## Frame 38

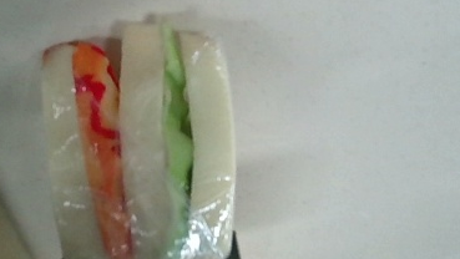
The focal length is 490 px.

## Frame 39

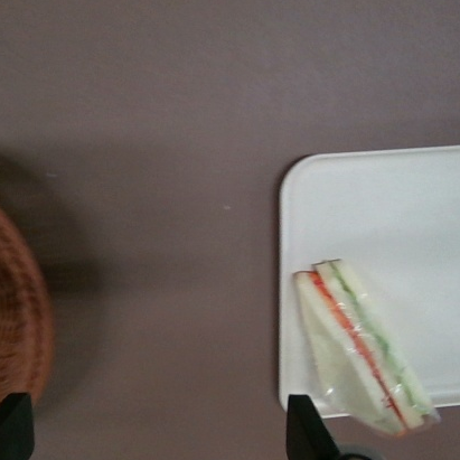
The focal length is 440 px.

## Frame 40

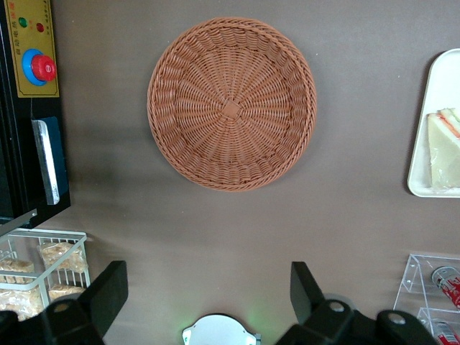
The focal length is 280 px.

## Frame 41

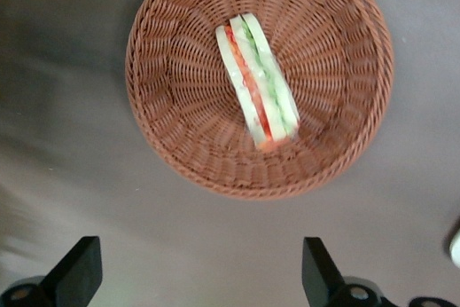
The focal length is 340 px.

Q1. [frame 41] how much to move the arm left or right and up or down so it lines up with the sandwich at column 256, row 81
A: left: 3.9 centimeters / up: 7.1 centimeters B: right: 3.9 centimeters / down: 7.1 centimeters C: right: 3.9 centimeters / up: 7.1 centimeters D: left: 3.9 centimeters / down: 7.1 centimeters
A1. C

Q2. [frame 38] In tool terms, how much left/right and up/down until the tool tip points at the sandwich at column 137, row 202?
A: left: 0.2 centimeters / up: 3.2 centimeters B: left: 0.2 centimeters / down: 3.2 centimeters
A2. A

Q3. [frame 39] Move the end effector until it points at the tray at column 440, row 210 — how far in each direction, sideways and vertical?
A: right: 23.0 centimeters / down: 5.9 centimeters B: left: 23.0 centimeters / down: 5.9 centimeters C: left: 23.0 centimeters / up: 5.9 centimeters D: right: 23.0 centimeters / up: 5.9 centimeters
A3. D

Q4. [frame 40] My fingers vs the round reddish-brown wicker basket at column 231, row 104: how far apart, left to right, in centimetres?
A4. right: 1.4 centimeters

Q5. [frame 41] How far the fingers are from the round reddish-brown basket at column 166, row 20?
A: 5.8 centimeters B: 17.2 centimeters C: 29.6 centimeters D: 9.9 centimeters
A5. C

